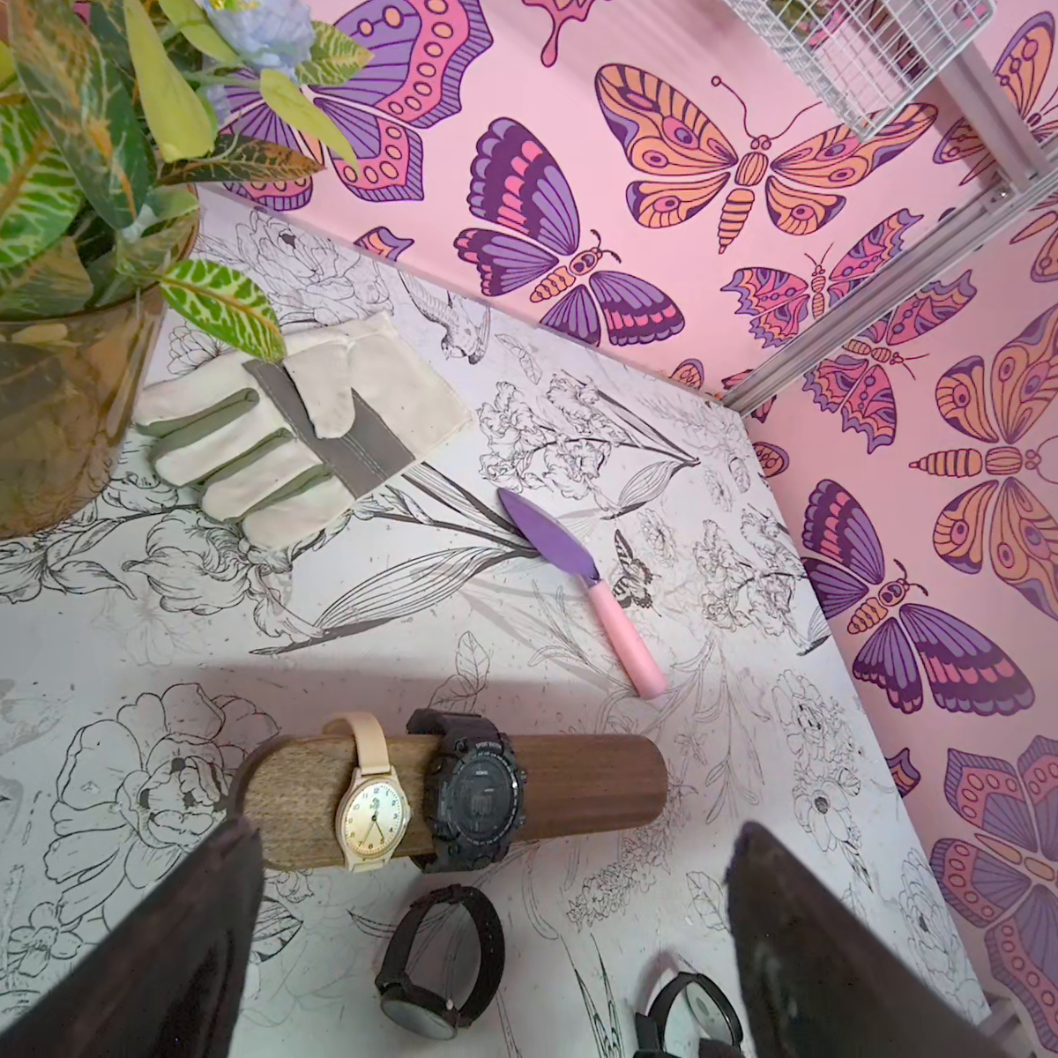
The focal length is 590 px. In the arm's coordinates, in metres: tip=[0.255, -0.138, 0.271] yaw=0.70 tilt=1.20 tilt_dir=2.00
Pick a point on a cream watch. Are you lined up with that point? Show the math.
Cream watch: at (374, 815)
Spot straight below the gripper: (177, 945)
Gap right in the image ≈ 0.051 m
Gap up in the image ≈ 0.042 m
Image right, in the arm's axes = (cos(yaw), sin(yaw)) = (cos(0.70), sin(0.70)) = (0.765, 0.644)
Image up, in the arm's axes = (-sin(yaw), cos(yaw)) = (-0.644, 0.765)
Move = gap right × image right + gap up × image up = 0.051 × (0.765, 0.644) + 0.042 × (-0.644, 0.765) = (0.012, 0.065) m
New position = tip + move = (0.255, -0.138) + (0.012, 0.065) = (0.267, -0.073) m
Length of the move = √(0.012² + 0.065²) = 0.066 m
Lined up (within 0.02 m)? 0.066 ≥ 0.02, so no
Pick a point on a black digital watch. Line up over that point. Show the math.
Black digital watch: at (475, 806)
Spot straight below the gripper: (177, 945)
Gap right in the image ≈ 0.098 m
Gap up in the image ≈ 0.050 m
Image right, in the arm's axes = (cos(yaw), sin(yaw)) = (cos(0.70), sin(0.70)) = (0.765, 0.644)
Image up, in the arm's axes = (-sin(yaw), cos(yaw)) = (-0.644, 0.765)
Move = gap right × image right + gap up × image up = 0.098 × (0.765, 0.644) + 0.050 × (-0.644, 0.765) = (0.043, 0.101) m
New position = tip + move = (0.255, -0.138) + (0.043, 0.101) = (0.298, -0.037) m
Length of the move = √(0.043² + 0.101²) = 0.110 m
Lined up before the move (within 0.02 m)? 0.110 ≥ 0.02, so no
